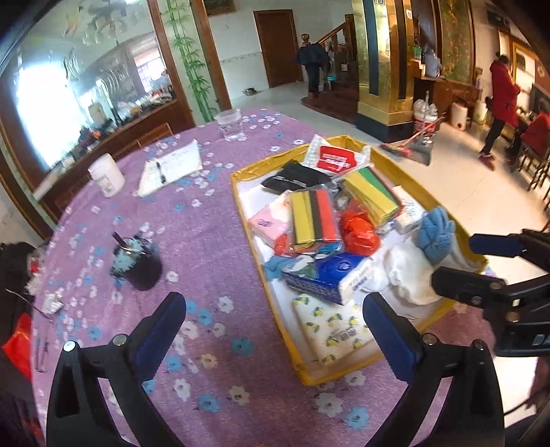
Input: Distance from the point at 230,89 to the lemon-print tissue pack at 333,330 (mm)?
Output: 4900
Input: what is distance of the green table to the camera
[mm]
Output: Not in this picture
